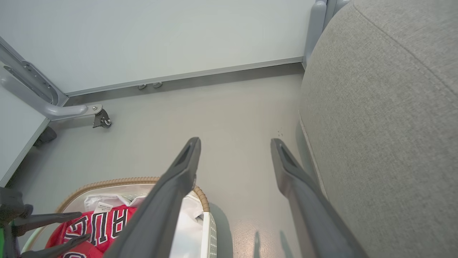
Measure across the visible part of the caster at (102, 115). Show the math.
Actual span ≈ 6.2 cm
Opposite edges: (102, 109), (102, 126)
Span in the image = 126 − 109 = 17 px
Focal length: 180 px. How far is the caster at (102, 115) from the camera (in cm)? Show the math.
Depth = focal length × actual span ÷ span in the image = 180 × 6.2 ÷ 17 = 65.6 cm
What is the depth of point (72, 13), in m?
0.461
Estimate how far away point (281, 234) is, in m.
0.358
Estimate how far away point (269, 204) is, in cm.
39.7
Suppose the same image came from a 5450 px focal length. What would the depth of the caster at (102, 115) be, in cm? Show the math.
Depth = focal length × actual span ÷ span in the image = 5450 × 6.2 ÷ 17 = 1987.6 cm
